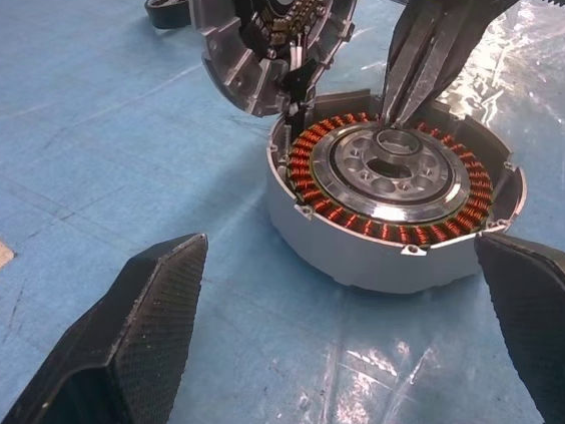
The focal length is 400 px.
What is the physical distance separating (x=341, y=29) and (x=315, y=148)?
0.172ft

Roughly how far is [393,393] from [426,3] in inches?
5.77

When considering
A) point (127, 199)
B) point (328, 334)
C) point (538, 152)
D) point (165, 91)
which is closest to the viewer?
point (328, 334)

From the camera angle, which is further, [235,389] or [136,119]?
[136,119]

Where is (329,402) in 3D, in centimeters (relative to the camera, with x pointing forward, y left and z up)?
(11.7, -1.4, -5.7)

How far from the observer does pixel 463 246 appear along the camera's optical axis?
116 millimetres

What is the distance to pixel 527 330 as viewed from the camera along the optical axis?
0.076m

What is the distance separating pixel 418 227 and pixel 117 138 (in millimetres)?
154

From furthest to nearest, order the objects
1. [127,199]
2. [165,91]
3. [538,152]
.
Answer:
[165,91], [538,152], [127,199]

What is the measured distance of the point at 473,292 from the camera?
146 mm

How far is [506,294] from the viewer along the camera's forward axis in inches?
3.20

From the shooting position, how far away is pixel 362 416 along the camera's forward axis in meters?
0.115

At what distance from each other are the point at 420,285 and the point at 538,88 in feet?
0.692

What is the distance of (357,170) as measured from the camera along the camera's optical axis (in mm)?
142

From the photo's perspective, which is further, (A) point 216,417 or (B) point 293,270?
(B) point 293,270

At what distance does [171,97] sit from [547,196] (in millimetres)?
206

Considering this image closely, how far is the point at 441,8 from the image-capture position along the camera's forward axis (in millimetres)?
155

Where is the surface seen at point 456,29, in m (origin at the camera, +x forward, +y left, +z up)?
(0.150, -0.068, 0.071)

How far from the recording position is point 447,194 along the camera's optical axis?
5.34 inches

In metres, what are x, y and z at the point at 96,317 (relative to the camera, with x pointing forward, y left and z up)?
(0.067, 0.031, -0.018)

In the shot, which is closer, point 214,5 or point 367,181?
point 214,5

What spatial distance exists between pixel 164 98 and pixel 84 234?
0.342 ft

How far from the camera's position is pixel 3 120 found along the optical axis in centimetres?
21.1
